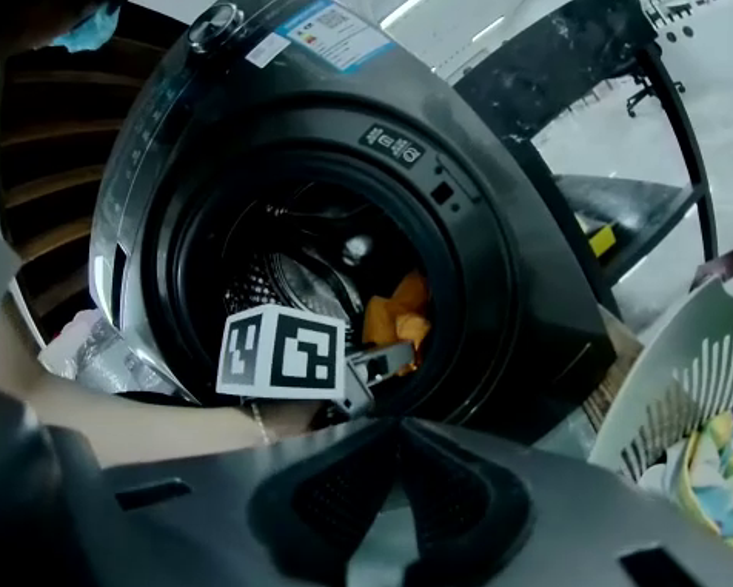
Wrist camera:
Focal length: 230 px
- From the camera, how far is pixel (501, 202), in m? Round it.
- I'd say 0.20 m.
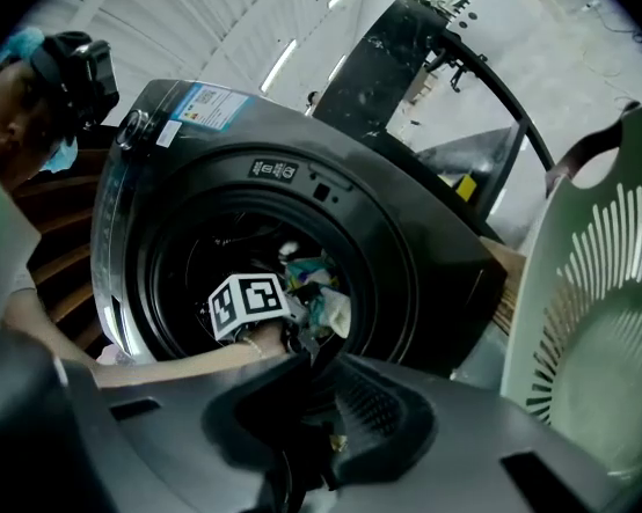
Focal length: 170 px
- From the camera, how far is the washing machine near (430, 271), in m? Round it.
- I'd say 0.24 m.
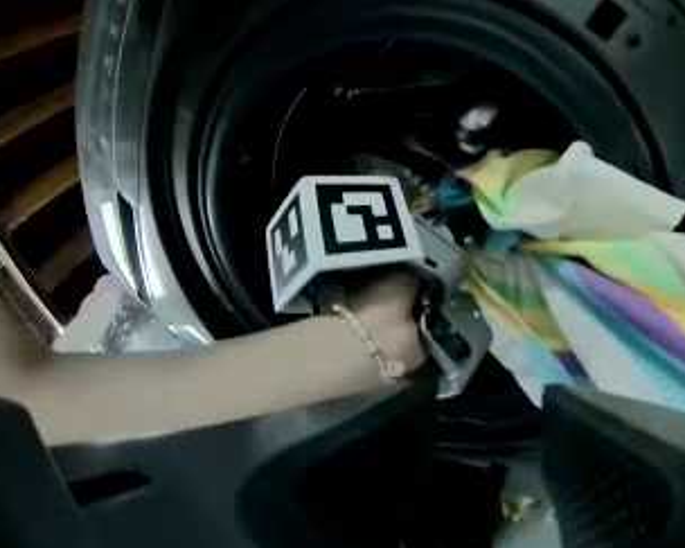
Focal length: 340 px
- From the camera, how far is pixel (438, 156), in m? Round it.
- I'd say 0.61 m.
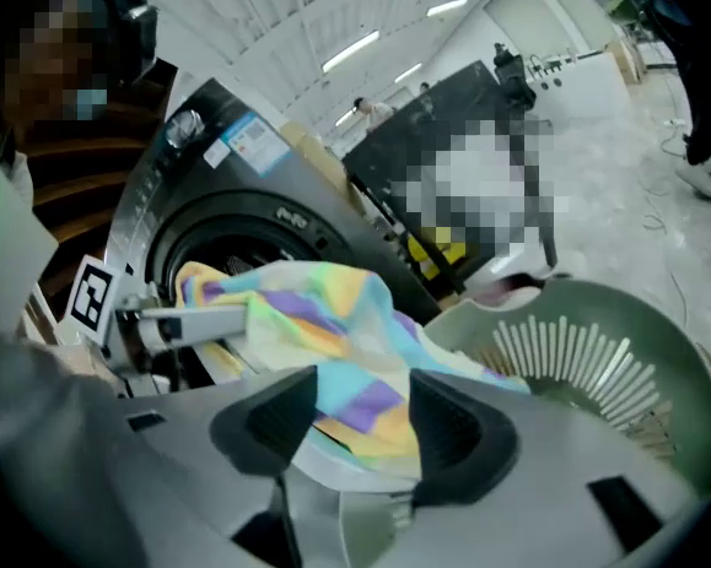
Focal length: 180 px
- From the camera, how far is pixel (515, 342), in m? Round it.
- I'd say 0.21 m.
